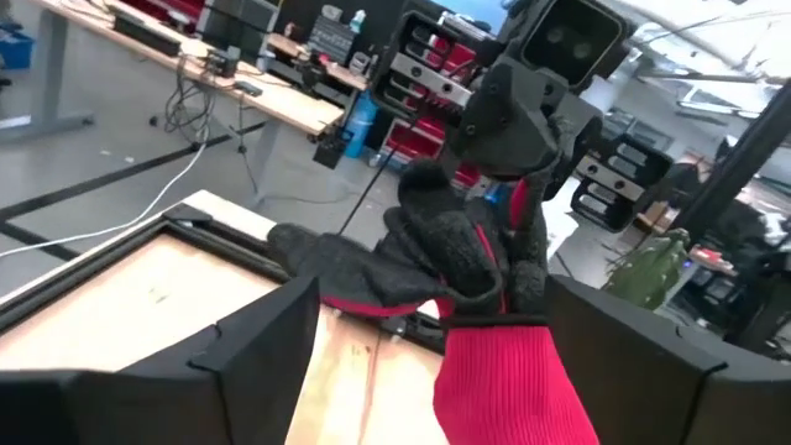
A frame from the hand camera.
remaining gripper advance to the red cuff @ (501, 376) ... 3.5 centimeters.
the red cuff @ (501, 376) above/below tool axis (wrist cam) ... Down: 5.7 centimeters.
the red cuff @ (501, 376) left/right from fingers ... Right: 3.1 centimeters.
